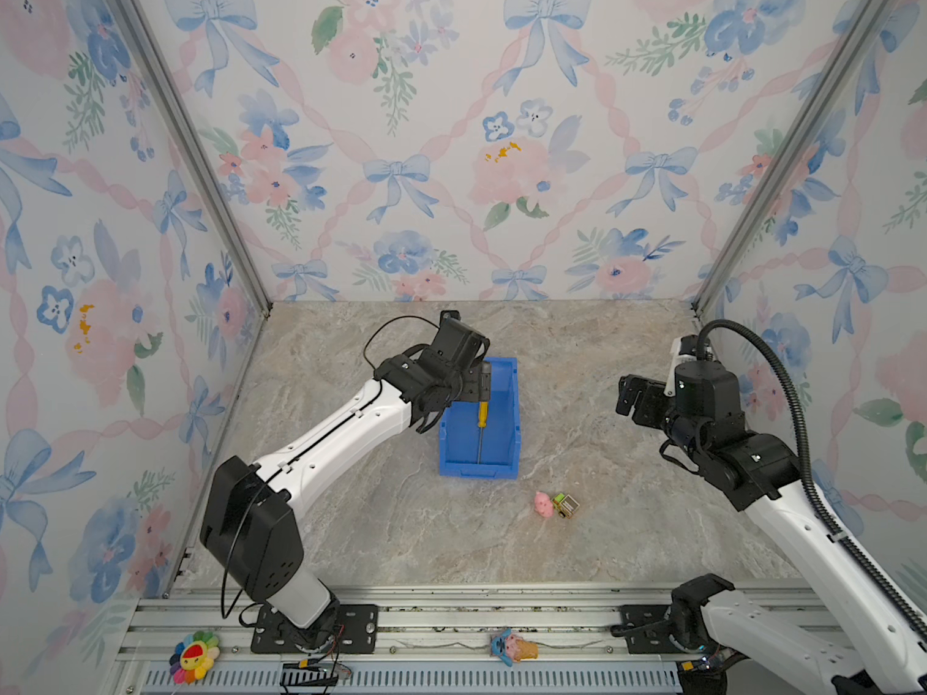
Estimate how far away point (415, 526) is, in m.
0.86
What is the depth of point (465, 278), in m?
1.21
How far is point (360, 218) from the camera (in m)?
1.06
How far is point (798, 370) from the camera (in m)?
0.91
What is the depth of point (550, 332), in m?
1.17
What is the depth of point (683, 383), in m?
0.56
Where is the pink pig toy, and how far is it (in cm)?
(542, 503), 86.1 cm
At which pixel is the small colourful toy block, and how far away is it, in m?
(565, 506), 0.852 m
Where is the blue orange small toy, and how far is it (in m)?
(512, 646), 0.713 m
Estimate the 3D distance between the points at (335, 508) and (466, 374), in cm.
39.6
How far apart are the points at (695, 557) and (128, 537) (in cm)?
97.9
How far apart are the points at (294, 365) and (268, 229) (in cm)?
32.5
